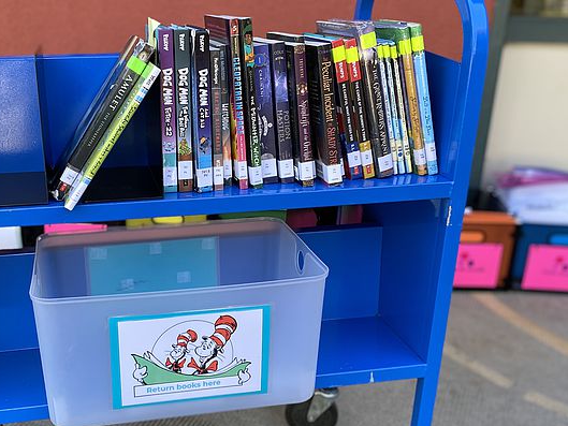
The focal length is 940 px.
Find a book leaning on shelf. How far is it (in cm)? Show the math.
Position in the image: (101, 114)
Edges: (54, 195), (144, 41)
Apparent size = √((144 − 54)² + (195 − 41)²) = 178 px
True size ≈ 23.9 cm
Depth = focal length × true size ÷ apparent size = 940 × 23.9 ÷ 178 = 126.2 cm
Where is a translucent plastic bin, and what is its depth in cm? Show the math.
Position in the image: (176, 320)
Edges: (39, 335), (320, 305)
Apparent size = √((320 − 39)² + (335 − 305)²) = 283 px
True size ≈ 40.8 cm
Depth = focal length × true size ÷ apparent size = 940 × 40.8 ÷ 283 = 135.5 cm
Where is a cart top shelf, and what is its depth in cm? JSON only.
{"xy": [194, 205], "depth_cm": 129.2}
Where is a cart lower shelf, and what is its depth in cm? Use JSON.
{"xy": [29, 402], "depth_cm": 139.7}
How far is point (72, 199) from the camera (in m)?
1.238
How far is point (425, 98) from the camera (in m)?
1.370
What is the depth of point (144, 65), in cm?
123.1
